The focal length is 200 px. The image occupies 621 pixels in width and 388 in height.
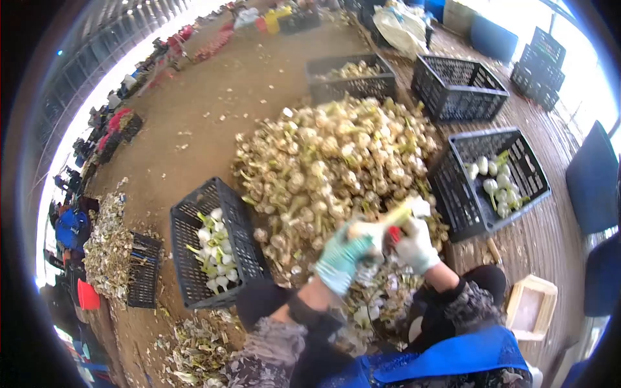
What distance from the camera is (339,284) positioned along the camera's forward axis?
29.2 cm

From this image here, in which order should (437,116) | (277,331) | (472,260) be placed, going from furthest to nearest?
(437,116)
(472,260)
(277,331)

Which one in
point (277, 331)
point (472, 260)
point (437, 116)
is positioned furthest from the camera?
point (437, 116)

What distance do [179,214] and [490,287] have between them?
1.052m

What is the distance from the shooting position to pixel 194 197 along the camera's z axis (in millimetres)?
672

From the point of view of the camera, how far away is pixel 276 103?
44.76 inches

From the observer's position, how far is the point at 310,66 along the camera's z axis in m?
1.014

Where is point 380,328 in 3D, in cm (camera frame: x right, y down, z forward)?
(18.5, 46.0, 58.0)

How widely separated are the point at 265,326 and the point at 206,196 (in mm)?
637

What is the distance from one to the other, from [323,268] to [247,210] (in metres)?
0.703

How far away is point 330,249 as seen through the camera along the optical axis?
0.320 meters

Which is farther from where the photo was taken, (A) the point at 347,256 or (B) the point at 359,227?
(B) the point at 359,227

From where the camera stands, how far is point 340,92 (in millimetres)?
883

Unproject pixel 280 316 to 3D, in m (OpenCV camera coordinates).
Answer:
(-0.076, 0.190, 0.272)

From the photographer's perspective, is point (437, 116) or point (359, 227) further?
point (437, 116)

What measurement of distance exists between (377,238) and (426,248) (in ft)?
0.290

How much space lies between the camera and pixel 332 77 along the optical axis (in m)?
0.913

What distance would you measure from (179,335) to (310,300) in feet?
2.951

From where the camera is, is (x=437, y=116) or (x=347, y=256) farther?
(x=437, y=116)

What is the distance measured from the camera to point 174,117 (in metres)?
1.302

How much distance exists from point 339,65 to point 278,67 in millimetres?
556

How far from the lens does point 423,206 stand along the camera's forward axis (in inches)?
12.76

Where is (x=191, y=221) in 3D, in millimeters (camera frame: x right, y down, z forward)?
(-601, 100, 725)
